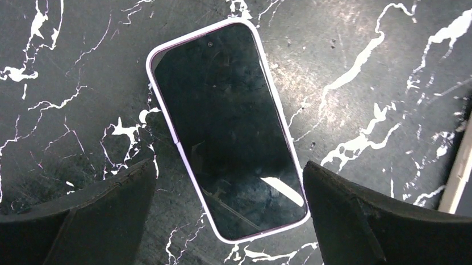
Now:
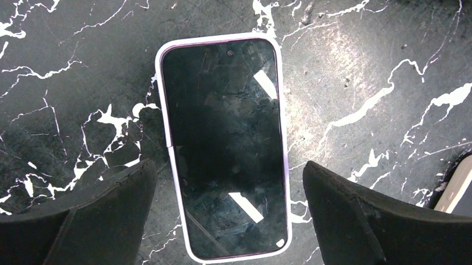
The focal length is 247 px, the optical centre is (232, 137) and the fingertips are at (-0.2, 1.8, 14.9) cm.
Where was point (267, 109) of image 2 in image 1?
[257, 88]
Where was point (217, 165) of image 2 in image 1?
[224, 151]
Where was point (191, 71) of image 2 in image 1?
[179, 69]
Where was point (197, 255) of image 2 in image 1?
[226, 237]
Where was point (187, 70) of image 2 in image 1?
[176, 70]
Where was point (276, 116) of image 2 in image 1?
[268, 92]
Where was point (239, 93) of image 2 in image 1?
[228, 79]
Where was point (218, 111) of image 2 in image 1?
[213, 100]
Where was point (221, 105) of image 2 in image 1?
[214, 94]
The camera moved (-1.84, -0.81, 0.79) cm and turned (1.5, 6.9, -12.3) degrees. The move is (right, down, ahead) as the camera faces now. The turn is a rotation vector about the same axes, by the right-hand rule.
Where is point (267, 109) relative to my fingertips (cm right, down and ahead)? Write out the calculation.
Same point in image 1: (257, 88)
Lens distortion: small
Without the rotation = (257, 88) rotated by (-1.5, -6.9, 12.3) degrees = (236, 98)
Parallax in x = 236 - 267 = -31 px
Pixels from centre = 236 - 232 = 4 px
Depth = (focal length × move right - pixels from centre × move ahead) / parallax = (247 × (-1.84) - 4 × 0.79) / (-31) = (-454.48 - 3.16) / (-31) = -457.64 / (-31) = 14.8 cm
Right of the camera = (x - centre x) × depth / focal length = (267 - 232) × 14.8 / 247 = 2.1 cm
Down from the camera = (y - centre y) × depth / focal length = (109 - 137) × 14.8 / 247 = -1.7 cm
From the fingertips = (right, down, depth) - fingertips = (2.1, -1.7, 14.8) - (-0.2, 1.8, 14.9) = (2.3, -3.5, -0.1) cm
Would the fingertips close on that exact spot? no
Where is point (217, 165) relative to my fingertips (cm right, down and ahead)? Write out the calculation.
Same point in image 1: (224, 151)
Lens distortion: small
Without the rotation = (224, 151) rotated by (-1.5, -6.9, 12.3) degrees = (191, 152)
Parallax in x = 191 - 217 = -26 px
Pixels from centre = 191 - 232 = -41 px
Depth = (focal length × move right - pixels from centre × move ahead) / parallax = (247 × (-1.84) - (-41) × 0.79) / (-26) = (-454.48 - (-32.39)) / (-26) = -422.09 / (-26) = 16.2 cm
Right of the camera = (x - centre x) × depth / focal length = (217 - 232) × 16.2 / 247 = -1.0 cm
Down from the camera = (y - centre y) × depth / focal length = (165 - 137) × 16.2 / 247 = 1.8 cm
From the fingertips = (right, down, depth) - fingertips = (-1.0, 1.8, 16.2) - (-0.2, 1.8, 14.9) = (-0.8, 0.0, 1.3) cm
Would the fingertips close on that exact spot? maybe
